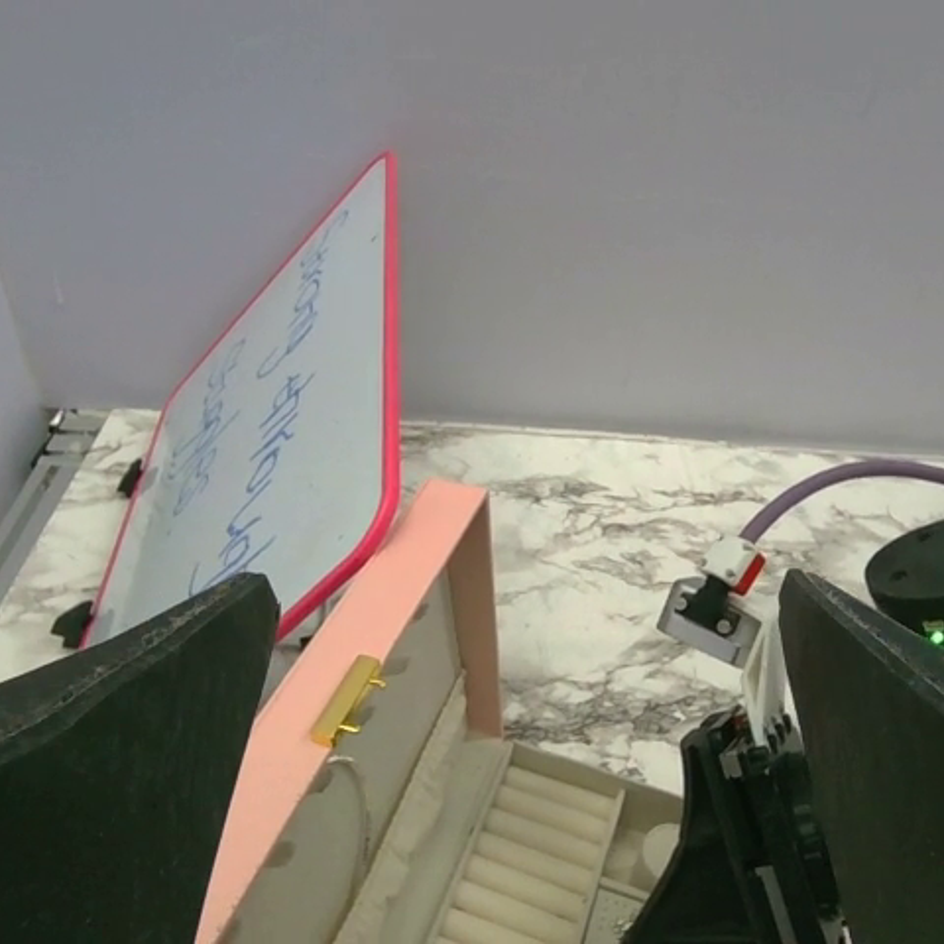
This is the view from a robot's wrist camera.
**Fingertips to the box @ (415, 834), what's the distance in cm?**
26.7 cm

